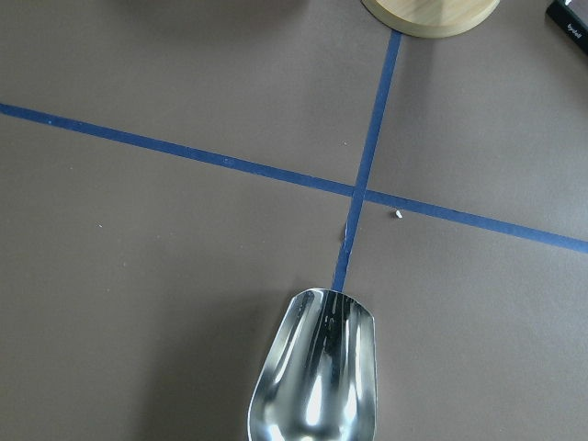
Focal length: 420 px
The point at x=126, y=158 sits 38.1cm from the camera.
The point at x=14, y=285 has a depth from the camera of 36.7cm.
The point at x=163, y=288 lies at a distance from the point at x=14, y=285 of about 12.9cm.
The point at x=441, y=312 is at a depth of 36.7cm.
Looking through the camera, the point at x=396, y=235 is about 37.5cm away.
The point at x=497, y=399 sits 35.9cm from the camera.
